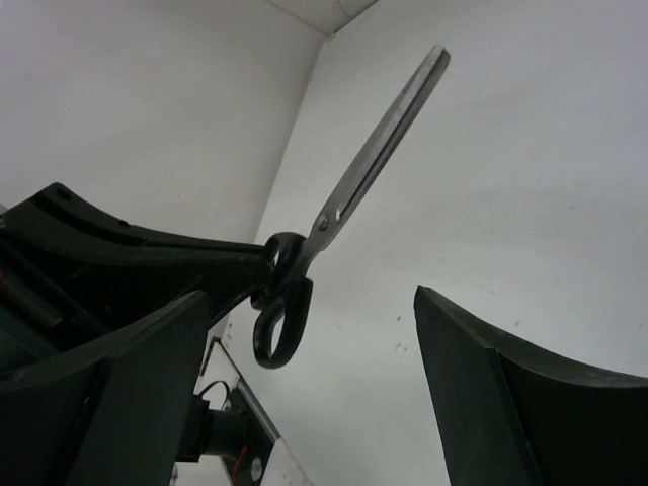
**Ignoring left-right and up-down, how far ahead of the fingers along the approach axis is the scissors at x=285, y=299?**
17mm.

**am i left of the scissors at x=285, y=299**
No.

